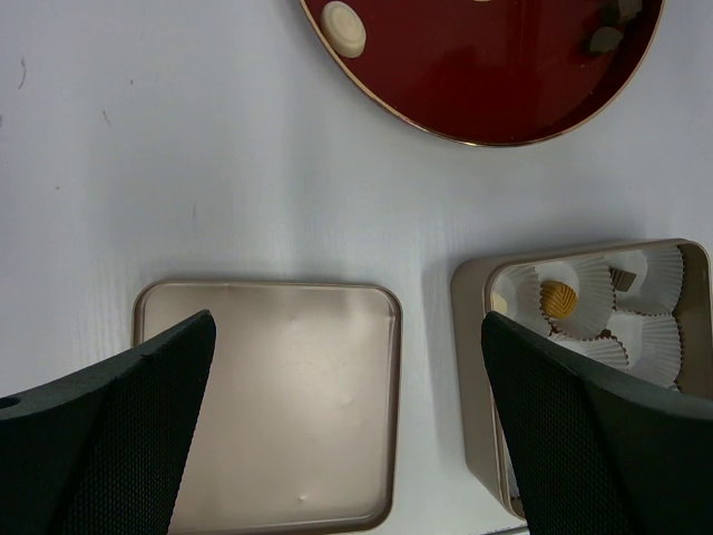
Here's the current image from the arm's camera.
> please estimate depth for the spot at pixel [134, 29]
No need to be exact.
about 28 cm
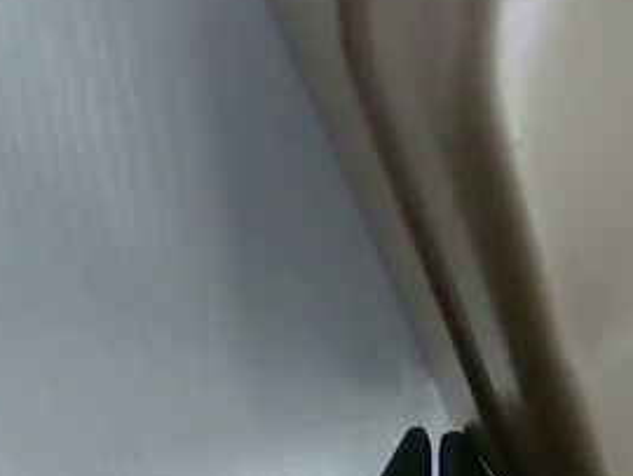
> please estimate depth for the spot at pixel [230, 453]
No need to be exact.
about 15 cm
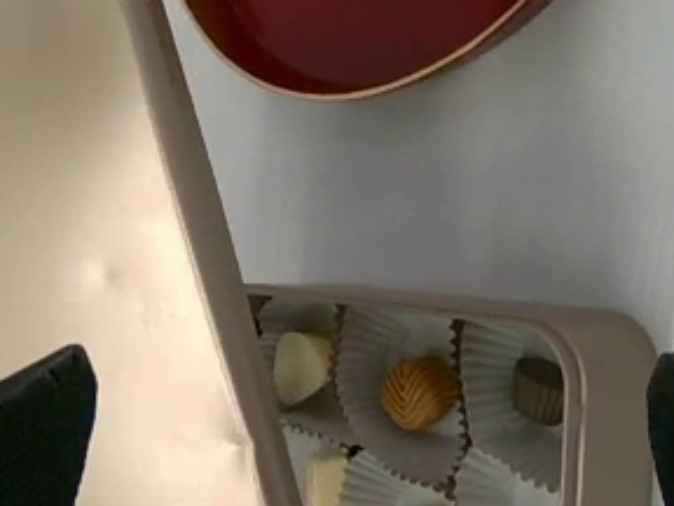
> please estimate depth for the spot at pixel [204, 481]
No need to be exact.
about 21 cm
